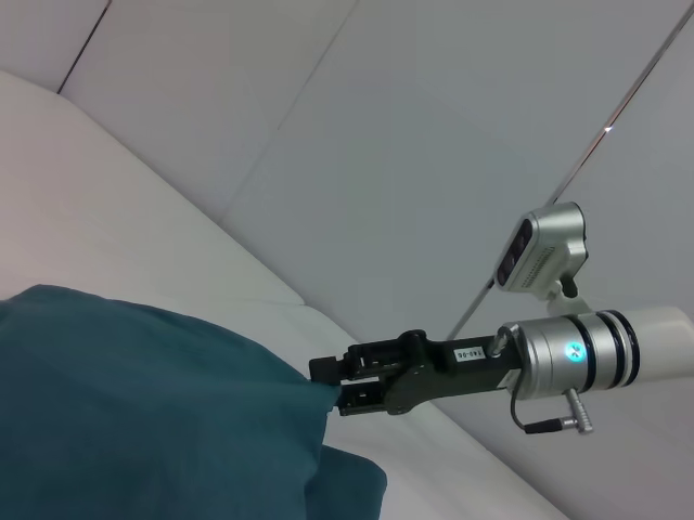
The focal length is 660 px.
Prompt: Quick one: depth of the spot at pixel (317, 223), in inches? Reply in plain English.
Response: Along the camera's viewing axis, the spot at pixel (317, 223) is 37.3 inches out.

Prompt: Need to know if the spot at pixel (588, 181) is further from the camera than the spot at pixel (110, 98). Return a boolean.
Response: False

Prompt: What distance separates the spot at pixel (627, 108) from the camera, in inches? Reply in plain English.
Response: The camera sees the spot at pixel (627, 108) at a depth of 31.0 inches.

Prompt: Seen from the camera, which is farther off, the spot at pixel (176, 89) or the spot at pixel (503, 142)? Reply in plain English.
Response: Of the two, the spot at pixel (176, 89) and the spot at pixel (503, 142), the farther is the spot at pixel (176, 89).

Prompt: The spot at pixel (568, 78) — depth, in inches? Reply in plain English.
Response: The camera sees the spot at pixel (568, 78) at a depth of 32.2 inches.

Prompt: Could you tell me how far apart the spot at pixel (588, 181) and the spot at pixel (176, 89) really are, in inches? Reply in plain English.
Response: Measured point to point, the spot at pixel (588, 181) and the spot at pixel (176, 89) are 25.3 inches apart.

